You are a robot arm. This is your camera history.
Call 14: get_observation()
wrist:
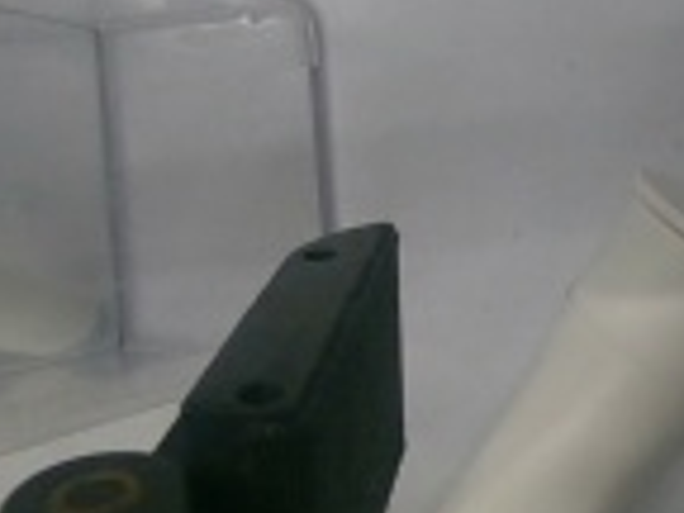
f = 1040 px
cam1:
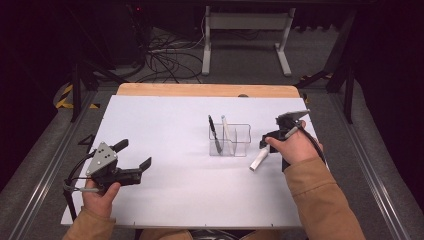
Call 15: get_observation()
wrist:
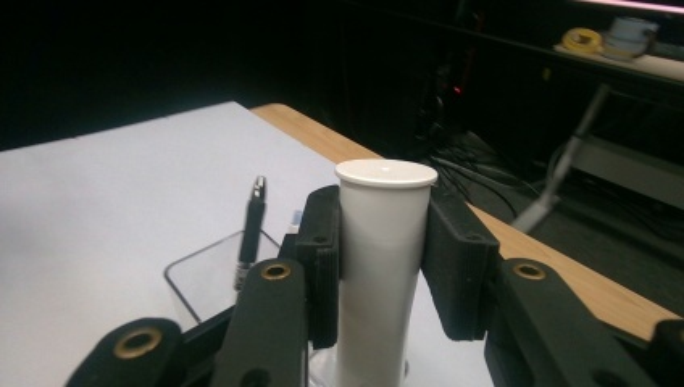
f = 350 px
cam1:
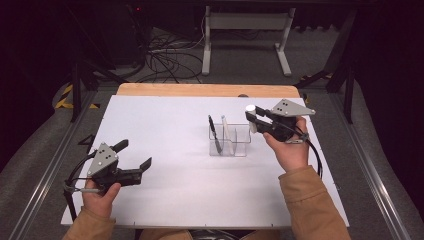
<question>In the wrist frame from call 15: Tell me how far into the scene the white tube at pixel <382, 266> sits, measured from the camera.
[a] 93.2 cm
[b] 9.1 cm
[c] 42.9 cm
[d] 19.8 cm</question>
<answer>[b]</answer>
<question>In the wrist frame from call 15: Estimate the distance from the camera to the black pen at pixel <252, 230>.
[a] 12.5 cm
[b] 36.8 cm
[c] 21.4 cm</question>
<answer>[c]</answer>
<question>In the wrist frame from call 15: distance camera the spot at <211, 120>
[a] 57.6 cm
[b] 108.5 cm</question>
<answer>[a]</answer>
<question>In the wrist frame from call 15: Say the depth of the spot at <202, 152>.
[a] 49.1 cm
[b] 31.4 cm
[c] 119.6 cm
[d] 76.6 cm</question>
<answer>[a]</answer>
